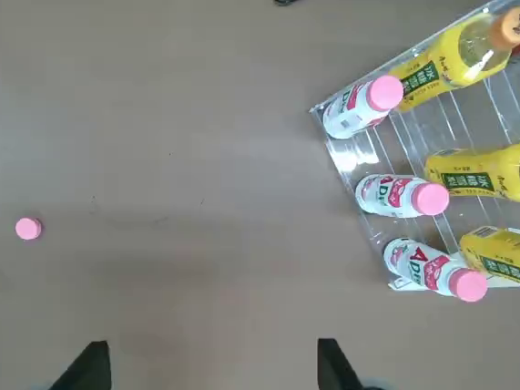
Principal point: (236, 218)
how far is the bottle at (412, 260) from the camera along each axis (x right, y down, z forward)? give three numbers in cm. [26.3, 6.2, 52.3]
